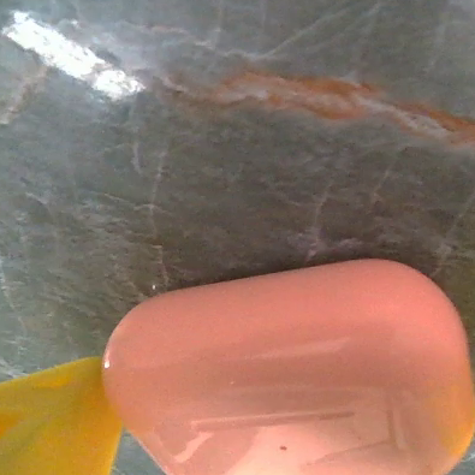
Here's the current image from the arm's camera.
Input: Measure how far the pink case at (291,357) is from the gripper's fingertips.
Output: About 1.1 inches
